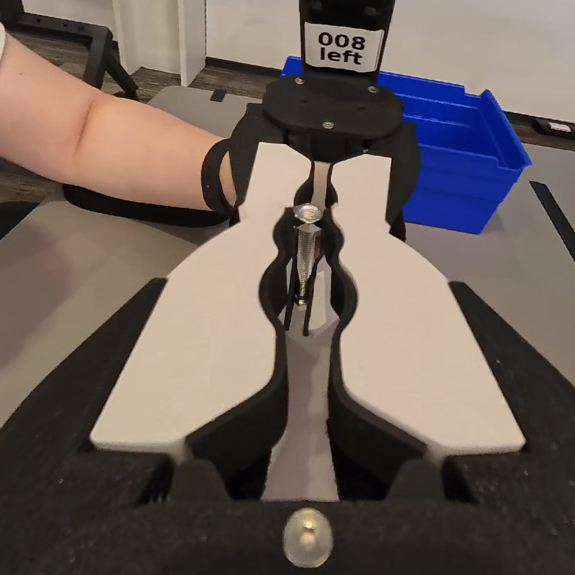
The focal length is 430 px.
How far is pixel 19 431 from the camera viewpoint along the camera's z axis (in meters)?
0.069

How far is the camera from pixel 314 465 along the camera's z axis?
286 millimetres

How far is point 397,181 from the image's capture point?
18.4 centimetres

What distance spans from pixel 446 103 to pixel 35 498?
620mm

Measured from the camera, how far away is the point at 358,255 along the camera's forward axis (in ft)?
0.332

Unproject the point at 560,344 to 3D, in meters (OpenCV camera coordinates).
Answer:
(0.245, 0.049, 0.372)

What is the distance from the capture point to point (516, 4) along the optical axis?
223.6 cm

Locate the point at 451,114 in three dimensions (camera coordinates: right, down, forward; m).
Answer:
(0.232, -0.243, 0.557)

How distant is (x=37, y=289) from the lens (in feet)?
1.197

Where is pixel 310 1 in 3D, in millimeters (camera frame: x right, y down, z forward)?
(11, -132, 182)

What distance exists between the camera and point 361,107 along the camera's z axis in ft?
0.688

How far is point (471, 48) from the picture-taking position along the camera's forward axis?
2.427 metres

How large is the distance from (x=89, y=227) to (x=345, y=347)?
40.4 cm

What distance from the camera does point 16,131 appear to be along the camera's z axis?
0.364 meters
